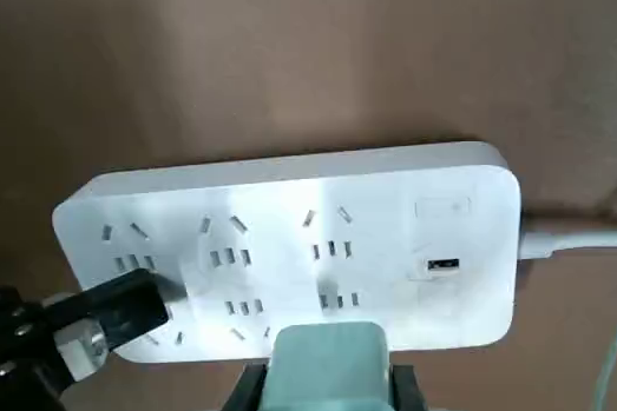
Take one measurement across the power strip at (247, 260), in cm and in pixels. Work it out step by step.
Actual span ≈ 18.1 cm
Opposite edges: (76, 274), (517, 240)
Span in pixels = sqrt((517 - 76)^2 + (274 - 240)^2) = 442 px
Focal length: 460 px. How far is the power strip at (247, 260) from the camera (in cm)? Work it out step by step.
Distance from the camera = focal length * actual span / span in pixels = 460 * 18.1 / 442 = 18.8 cm
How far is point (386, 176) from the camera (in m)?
0.167
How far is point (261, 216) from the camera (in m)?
0.175
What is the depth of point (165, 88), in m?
0.179
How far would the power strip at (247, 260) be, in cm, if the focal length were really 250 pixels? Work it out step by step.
Distance from the camera = focal length * actual span / span in pixels = 250 * 18.1 / 442 = 10.2 cm
